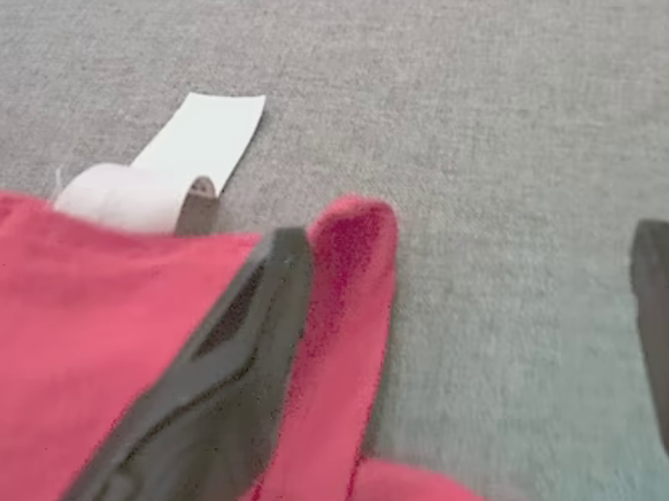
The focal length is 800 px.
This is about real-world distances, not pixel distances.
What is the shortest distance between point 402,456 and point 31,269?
0.286 ft

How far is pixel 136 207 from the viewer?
0.603 ft

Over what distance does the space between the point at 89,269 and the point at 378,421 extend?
6.9cm

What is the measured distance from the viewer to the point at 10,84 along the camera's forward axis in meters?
0.244

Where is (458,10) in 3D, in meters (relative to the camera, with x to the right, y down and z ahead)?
(0.036, -0.071, 0.228)

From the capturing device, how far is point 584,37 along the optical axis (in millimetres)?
210

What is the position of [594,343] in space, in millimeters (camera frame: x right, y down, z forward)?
(52, 19, 155)

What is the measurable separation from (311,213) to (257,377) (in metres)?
0.102

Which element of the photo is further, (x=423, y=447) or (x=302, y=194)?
(x=302, y=194)

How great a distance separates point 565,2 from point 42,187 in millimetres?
151

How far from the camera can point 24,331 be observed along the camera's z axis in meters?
0.171

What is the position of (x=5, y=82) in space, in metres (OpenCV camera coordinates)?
(-0.095, -0.049, 0.245)

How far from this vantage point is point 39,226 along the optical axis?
0.593 ft

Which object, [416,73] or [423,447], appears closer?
[423,447]

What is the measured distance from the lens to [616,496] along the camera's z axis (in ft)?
0.456

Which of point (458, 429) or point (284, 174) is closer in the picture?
point (458, 429)

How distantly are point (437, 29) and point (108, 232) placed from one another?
10.6 cm

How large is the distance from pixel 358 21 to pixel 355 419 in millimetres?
128

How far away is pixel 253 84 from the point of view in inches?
8.75

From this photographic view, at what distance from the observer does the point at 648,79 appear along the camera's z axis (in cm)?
19.4

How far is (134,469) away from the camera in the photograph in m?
0.077
